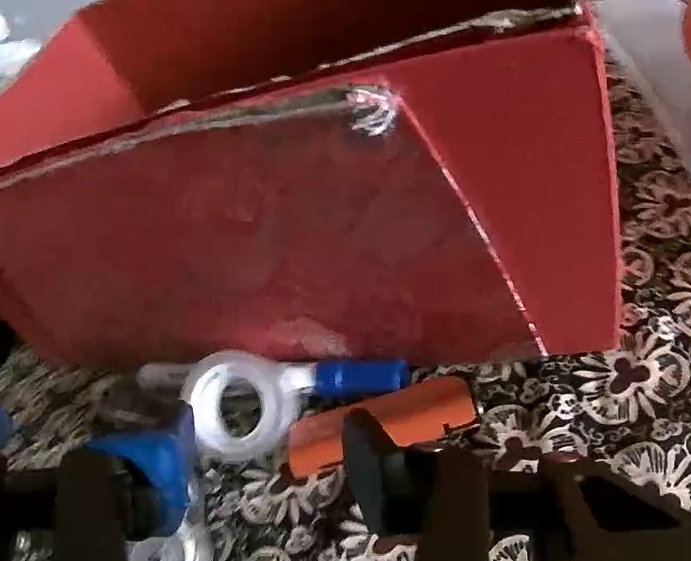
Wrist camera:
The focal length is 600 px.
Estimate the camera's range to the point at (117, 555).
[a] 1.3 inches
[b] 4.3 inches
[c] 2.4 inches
c
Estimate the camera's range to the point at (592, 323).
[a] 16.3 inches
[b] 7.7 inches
b
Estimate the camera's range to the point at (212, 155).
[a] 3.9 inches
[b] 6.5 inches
b
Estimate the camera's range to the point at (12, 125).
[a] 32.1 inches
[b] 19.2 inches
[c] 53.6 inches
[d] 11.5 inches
d
